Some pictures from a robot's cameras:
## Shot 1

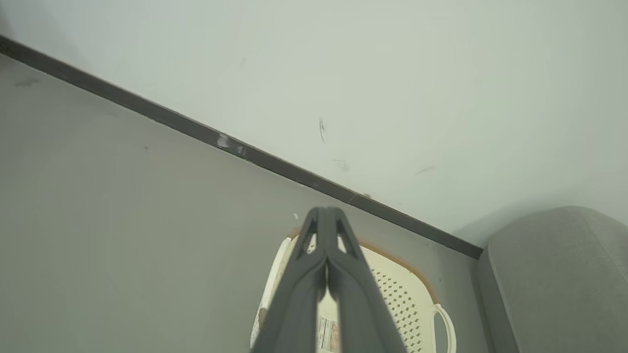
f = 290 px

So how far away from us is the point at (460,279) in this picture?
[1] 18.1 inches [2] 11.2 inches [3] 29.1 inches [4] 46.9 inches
[3] 29.1 inches
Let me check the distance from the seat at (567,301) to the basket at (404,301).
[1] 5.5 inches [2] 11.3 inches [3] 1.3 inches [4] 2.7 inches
[2] 11.3 inches
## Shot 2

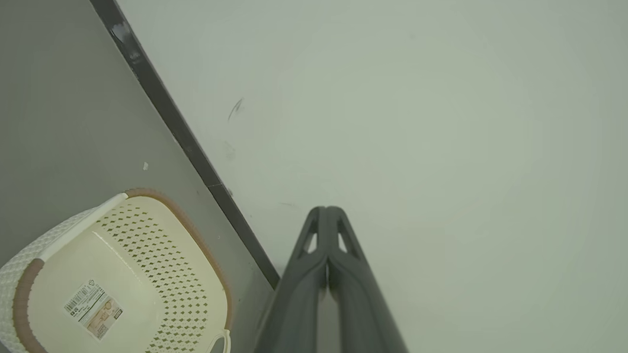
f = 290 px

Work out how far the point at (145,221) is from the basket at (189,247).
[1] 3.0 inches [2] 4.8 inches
[1] 3.0 inches
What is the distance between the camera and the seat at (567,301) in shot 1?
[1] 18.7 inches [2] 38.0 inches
[1] 18.7 inches
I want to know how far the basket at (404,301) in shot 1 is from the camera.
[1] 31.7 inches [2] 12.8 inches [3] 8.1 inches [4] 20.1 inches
[4] 20.1 inches
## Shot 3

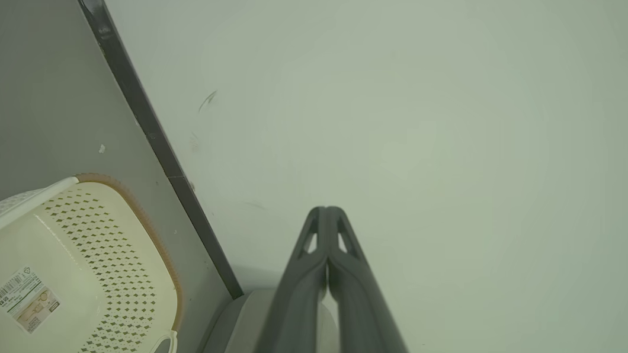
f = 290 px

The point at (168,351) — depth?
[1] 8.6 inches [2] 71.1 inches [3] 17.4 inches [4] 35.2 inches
[3] 17.4 inches
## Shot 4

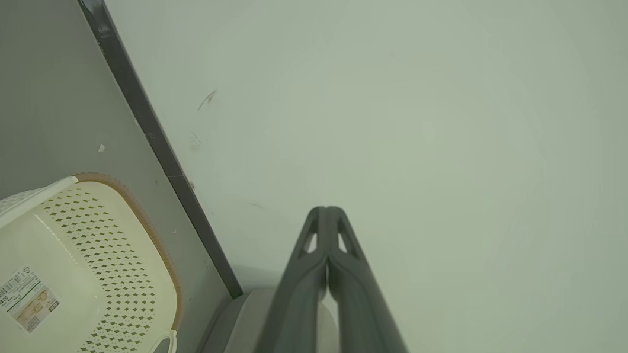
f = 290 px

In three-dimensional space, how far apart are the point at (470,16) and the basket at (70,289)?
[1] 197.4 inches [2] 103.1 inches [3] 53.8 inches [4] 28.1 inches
[4] 28.1 inches
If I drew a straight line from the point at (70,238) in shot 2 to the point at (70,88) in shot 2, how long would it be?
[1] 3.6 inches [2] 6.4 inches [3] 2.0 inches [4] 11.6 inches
[4] 11.6 inches
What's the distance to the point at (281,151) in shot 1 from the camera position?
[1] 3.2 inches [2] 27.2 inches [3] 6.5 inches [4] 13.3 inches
[2] 27.2 inches
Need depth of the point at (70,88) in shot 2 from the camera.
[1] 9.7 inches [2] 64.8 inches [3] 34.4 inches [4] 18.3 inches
[4] 18.3 inches
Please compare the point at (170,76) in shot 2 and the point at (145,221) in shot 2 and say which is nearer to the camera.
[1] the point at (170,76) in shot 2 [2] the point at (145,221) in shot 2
[2] the point at (145,221) in shot 2
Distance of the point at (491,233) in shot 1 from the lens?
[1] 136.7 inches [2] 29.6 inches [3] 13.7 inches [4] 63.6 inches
[2] 29.6 inches
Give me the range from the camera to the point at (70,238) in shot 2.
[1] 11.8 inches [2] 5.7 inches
[1] 11.8 inches
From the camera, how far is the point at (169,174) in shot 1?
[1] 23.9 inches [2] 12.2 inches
[1] 23.9 inches
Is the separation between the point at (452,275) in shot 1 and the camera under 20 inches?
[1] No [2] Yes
[1] No
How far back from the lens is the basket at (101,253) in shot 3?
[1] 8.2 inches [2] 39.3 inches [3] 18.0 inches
[3] 18.0 inches
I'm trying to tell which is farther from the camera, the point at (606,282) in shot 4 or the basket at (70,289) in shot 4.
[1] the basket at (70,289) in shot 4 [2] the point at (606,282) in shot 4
[2] the point at (606,282) in shot 4
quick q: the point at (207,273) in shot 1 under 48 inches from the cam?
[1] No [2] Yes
[2] Yes
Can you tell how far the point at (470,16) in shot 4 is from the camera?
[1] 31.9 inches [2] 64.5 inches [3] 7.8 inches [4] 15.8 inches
[4] 15.8 inches
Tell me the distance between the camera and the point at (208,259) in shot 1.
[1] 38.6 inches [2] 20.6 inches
[2] 20.6 inches
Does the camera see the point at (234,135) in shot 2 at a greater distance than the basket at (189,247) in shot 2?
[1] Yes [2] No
[1] Yes
